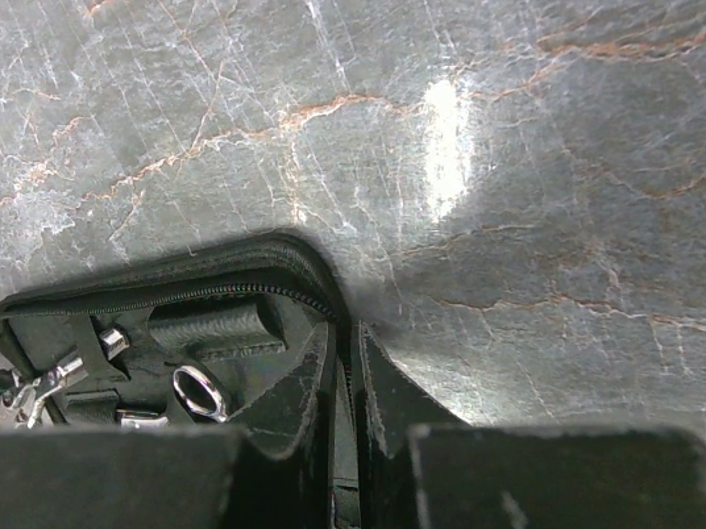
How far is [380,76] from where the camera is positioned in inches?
4.61

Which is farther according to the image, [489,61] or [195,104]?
[195,104]

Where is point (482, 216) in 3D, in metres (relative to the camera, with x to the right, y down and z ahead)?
(0.030, -0.011, 0.119)

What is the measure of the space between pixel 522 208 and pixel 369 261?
0.145ft

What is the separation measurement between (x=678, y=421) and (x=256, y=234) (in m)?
0.12

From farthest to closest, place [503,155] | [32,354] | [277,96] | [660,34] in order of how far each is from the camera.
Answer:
[32,354] → [277,96] → [503,155] → [660,34]

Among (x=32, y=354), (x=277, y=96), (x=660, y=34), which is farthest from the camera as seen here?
(x=32, y=354)

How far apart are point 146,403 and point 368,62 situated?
0.594ft

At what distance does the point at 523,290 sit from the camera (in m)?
0.12

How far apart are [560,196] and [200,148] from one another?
10.2 cm

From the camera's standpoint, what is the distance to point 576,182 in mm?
106

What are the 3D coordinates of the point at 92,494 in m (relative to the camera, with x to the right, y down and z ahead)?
(-0.016, 0.014, 0.032)

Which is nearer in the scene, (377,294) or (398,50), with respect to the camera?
(398,50)

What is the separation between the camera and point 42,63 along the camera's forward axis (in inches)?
6.84

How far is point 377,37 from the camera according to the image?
0.372ft

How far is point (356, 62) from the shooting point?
0.389 ft

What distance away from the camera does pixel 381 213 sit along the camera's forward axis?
0.13 metres

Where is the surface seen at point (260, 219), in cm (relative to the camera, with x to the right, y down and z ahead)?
(-2.8, -1.4, 15.5)

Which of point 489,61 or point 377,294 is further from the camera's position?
point 377,294

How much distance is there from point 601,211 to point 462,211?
30 mm

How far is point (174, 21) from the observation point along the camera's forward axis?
0.456ft

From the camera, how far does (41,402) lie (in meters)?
0.28

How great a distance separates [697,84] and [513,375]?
77 millimetres
